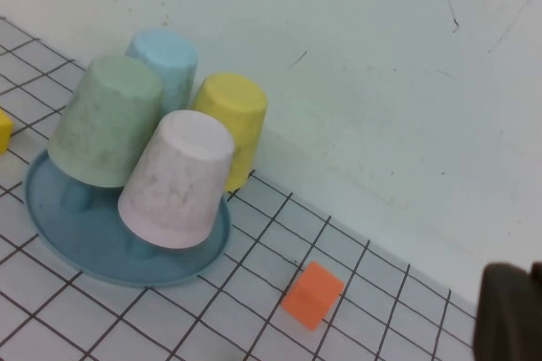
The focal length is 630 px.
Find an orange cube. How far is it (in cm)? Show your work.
Location: (313, 293)
Edge pixels: (295, 318), (329, 273)
Apparent span = sqrt((329 - 295)**2 + (318 - 273)**2) = 56 px
Real span ~ 4.2 cm
Distance = focal length * real span / apparent span = 630 * 4.2 / 56 = 47.2 cm
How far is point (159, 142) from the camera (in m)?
0.391
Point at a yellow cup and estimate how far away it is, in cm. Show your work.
Location: (229, 96)
Edge pixels: (217, 73), (252, 158)
Apparent span = sqrt((252 - 217)**2 + (158 - 73)**2) = 92 px
Real span ~ 7.0 cm
Distance = focal length * real span / apparent span = 630 * 7.0 / 92 = 47.9 cm
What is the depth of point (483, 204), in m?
0.528
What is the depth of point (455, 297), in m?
0.575
